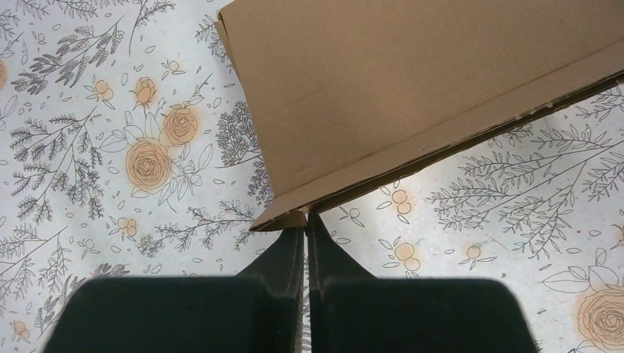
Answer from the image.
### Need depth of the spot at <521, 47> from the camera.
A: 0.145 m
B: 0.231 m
A: 0.145 m

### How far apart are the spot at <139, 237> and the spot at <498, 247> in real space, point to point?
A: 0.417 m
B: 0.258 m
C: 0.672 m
B: 0.258 m

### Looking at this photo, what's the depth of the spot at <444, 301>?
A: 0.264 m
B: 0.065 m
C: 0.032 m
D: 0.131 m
C: 0.032 m

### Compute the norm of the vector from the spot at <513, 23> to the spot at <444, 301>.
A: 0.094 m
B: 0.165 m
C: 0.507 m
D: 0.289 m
B: 0.165 m

